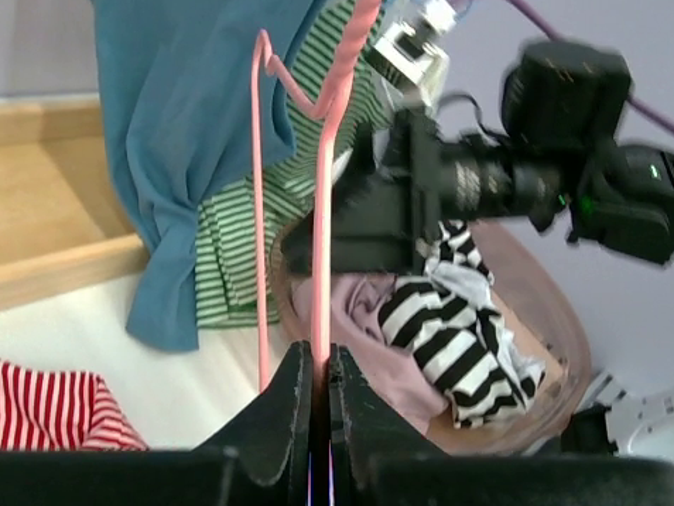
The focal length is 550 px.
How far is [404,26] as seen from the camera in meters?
0.364

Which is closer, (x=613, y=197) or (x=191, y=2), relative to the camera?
(x=613, y=197)

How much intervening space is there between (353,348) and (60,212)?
36.8 cm

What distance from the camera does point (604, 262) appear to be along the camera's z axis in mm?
851

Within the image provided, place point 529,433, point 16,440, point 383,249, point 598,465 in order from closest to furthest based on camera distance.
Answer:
1. point 598,465
2. point 383,249
3. point 16,440
4. point 529,433

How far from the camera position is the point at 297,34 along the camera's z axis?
17.38 inches

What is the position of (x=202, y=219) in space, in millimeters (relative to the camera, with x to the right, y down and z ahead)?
(-151, -37, 620)

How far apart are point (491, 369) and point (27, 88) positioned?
2.264 feet

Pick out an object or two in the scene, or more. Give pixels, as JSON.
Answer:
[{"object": "pink hanger", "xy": [325, 225]}]

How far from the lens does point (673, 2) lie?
0.718 meters

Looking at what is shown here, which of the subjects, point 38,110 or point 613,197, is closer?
point 613,197

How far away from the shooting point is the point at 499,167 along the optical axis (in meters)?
0.374

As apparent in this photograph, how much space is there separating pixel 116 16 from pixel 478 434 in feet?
1.950

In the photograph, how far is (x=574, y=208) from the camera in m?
0.388

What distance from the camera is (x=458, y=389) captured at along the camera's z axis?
0.598 meters

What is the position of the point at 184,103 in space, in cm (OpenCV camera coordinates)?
(-14.0, -13.6, 51.1)

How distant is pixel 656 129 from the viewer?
0.755 metres

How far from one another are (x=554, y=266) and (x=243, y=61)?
651mm
